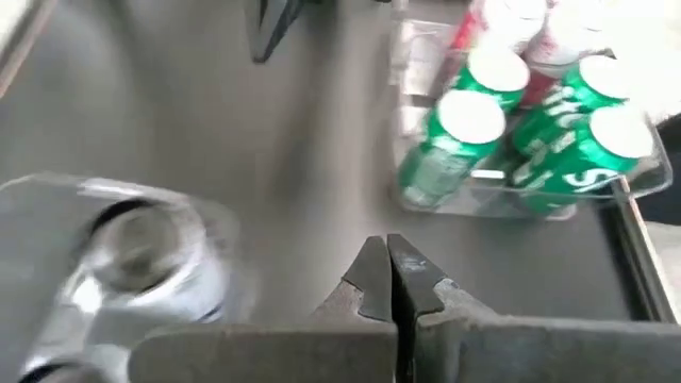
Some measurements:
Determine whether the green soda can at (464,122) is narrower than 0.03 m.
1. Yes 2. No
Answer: 2.
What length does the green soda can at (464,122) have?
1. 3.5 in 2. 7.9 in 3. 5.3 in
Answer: 3.
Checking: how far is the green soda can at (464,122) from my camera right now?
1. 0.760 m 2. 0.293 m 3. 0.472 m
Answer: 2.
